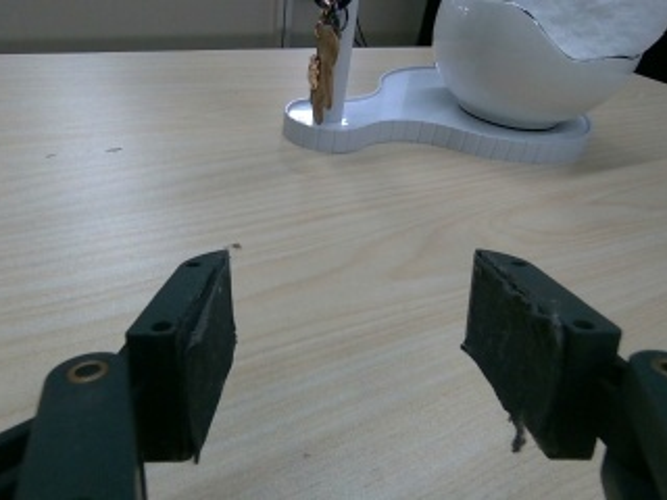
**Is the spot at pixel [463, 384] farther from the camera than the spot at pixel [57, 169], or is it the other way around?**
spot at pixel [57, 169]

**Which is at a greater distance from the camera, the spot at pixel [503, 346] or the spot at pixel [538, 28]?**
spot at pixel [538, 28]

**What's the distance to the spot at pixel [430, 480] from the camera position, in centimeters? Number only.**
12.5

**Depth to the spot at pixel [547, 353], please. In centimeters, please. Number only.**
7.4

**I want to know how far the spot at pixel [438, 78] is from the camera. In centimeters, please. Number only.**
40.0

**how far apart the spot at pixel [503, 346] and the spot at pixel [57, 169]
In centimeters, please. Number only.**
23.1

